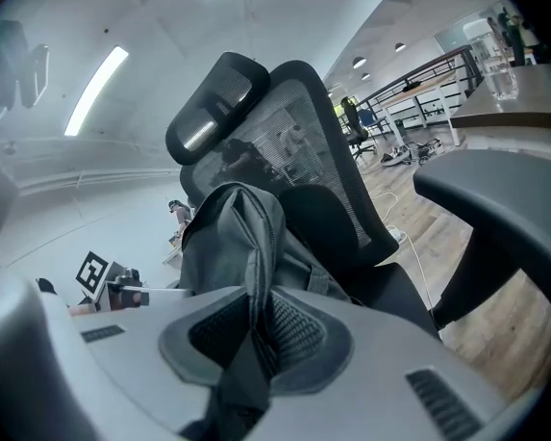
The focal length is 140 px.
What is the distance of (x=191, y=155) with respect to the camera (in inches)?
15.17

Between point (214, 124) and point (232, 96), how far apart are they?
0.093 meters

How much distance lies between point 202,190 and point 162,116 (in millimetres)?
4138

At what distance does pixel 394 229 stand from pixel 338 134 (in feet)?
3.382

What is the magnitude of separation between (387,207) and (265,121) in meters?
1.374

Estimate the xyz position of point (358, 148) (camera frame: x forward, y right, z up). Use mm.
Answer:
(2500, 1642, 1388)

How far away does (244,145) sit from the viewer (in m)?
0.356

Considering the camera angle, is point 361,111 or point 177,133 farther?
point 361,111

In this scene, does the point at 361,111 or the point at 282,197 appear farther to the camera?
the point at 361,111

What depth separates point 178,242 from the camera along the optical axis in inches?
106.56

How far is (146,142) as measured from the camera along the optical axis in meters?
2.840

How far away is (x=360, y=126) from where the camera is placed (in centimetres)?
224.0

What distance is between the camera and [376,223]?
29.2 cm

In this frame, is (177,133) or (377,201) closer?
(177,133)

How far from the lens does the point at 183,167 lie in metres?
0.436

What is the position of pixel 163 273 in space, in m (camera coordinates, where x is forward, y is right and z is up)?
(2.305, -2.166, -1.071)

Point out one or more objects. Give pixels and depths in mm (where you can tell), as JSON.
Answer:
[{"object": "glass", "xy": [499, 65]}, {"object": "backrest", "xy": [291, 138], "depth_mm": 307}, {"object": "bag", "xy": [235, 234]}]

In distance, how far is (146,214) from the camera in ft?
8.631
